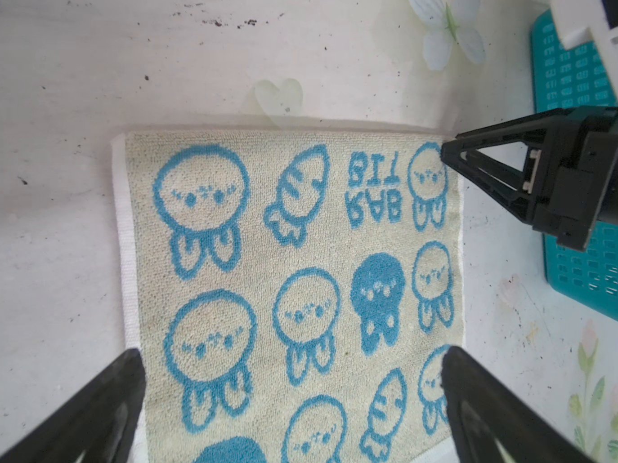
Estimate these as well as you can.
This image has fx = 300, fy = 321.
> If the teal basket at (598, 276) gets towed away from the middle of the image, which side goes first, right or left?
right
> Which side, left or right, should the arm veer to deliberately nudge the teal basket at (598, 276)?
right
